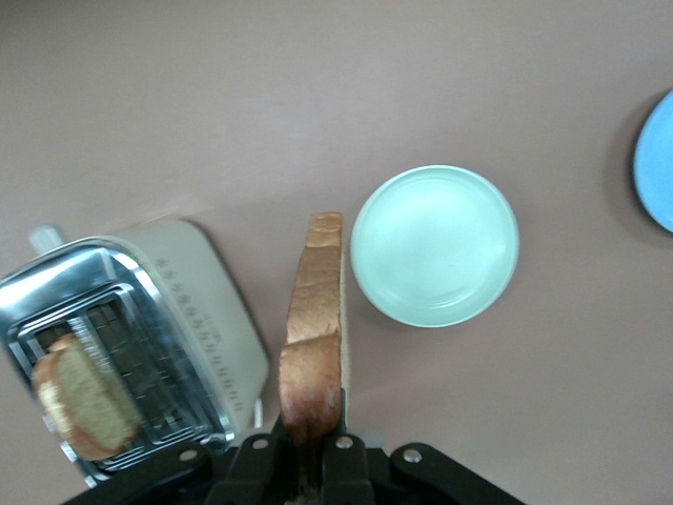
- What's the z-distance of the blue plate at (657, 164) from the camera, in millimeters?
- I'd say 480 millimeters.
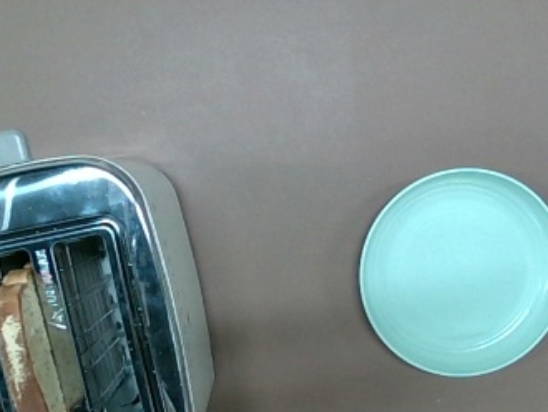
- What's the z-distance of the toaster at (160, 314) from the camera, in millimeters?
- I'd say 440 millimeters.
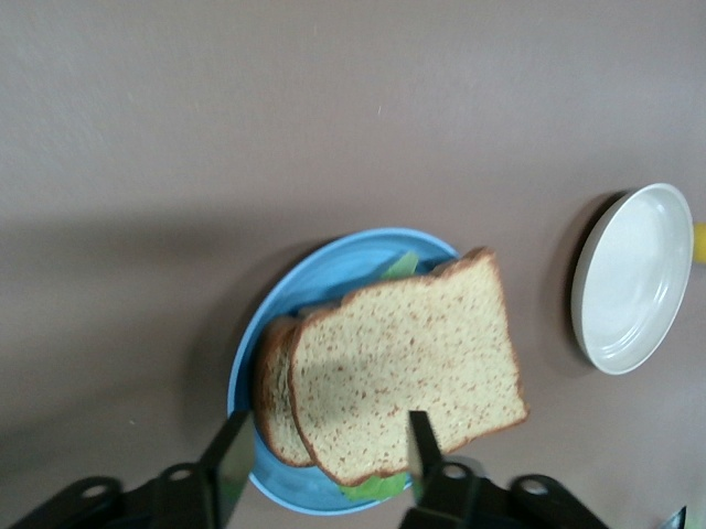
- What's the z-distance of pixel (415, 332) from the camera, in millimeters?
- I'd say 252 millimeters.
